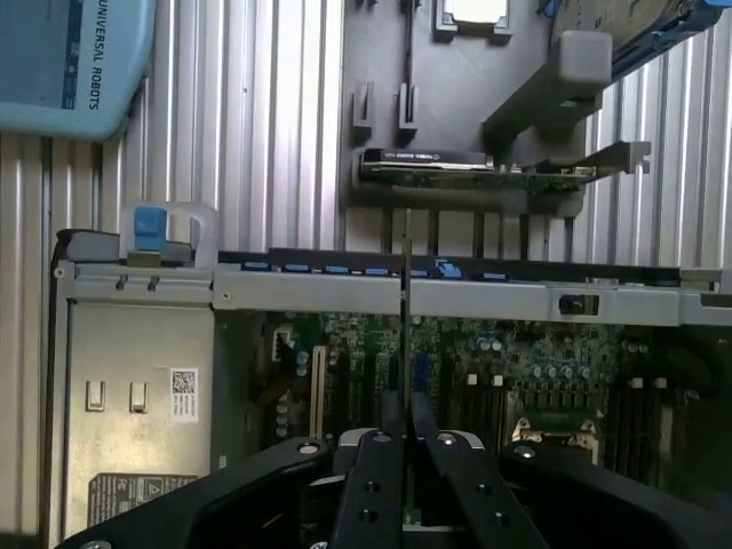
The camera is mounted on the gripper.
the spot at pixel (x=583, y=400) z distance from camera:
37.1 cm
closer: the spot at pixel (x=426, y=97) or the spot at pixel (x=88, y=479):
the spot at pixel (x=88, y=479)
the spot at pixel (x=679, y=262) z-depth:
39.6 cm
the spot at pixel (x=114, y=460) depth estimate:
20.8 cm
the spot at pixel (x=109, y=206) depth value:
36.2 cm
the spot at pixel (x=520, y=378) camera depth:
36.9 cm
